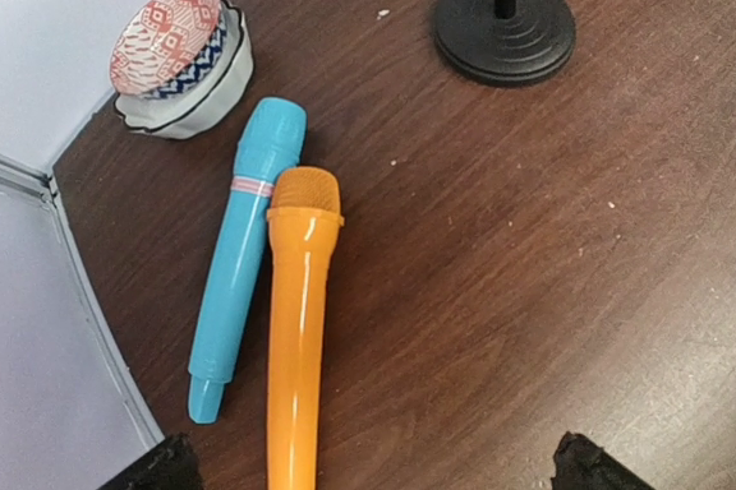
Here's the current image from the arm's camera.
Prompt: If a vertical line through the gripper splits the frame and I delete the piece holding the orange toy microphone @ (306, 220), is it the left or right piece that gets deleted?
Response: left

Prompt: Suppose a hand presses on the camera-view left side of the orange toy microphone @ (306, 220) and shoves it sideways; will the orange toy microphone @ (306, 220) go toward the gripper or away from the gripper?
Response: toward the gripper

